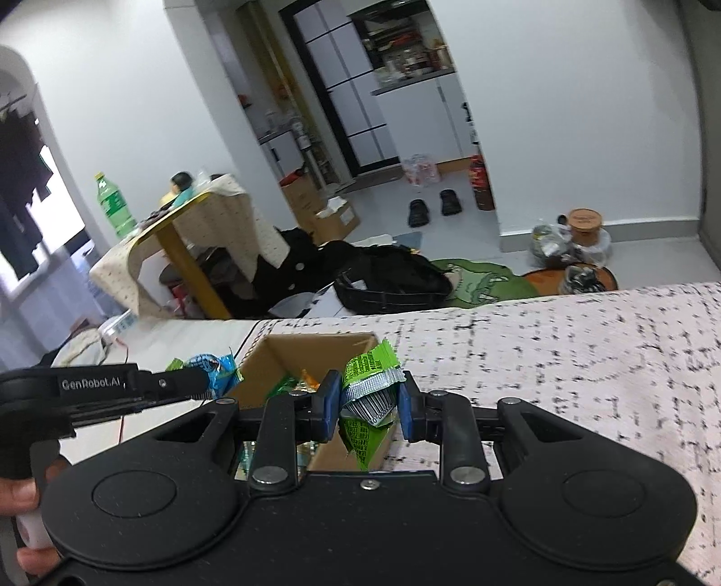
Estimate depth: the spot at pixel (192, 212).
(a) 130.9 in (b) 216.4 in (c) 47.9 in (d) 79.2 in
(c) 47.9 in
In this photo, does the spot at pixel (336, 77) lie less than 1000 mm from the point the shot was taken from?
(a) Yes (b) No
(b) No
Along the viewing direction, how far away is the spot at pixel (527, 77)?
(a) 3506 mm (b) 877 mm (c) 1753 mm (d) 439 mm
(b) 877 mm
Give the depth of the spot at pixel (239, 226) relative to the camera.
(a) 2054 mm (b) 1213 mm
(b) 1213 mm
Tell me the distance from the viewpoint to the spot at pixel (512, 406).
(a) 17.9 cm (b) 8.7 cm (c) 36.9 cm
(b) 8.7 cm
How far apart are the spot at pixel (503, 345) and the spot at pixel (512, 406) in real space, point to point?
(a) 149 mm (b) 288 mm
(b) 288 mm
